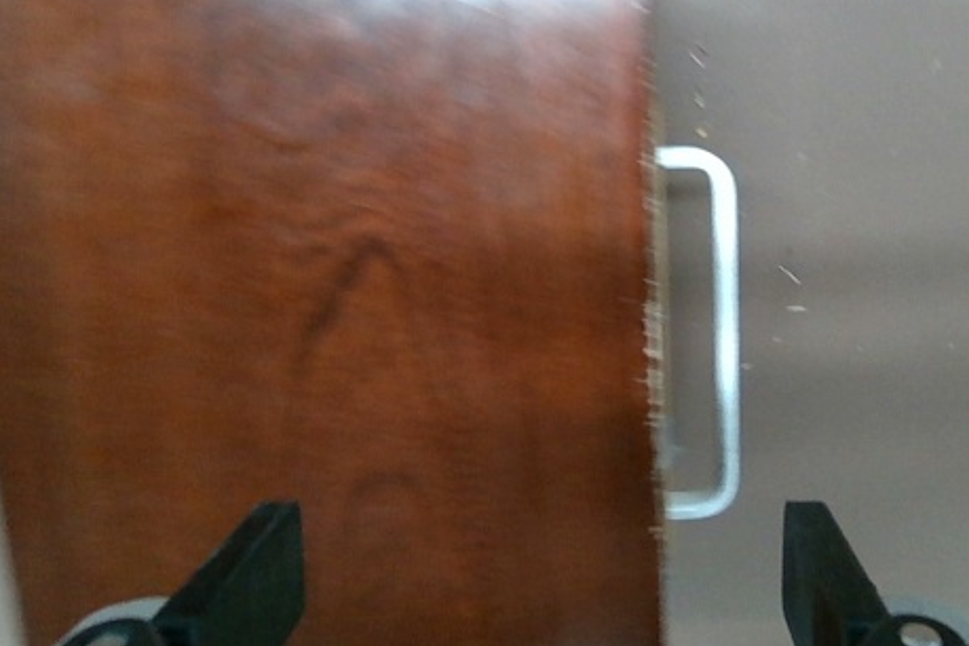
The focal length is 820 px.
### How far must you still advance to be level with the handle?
About 35.4 cm

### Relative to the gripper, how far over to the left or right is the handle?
Right: 7.5 cm

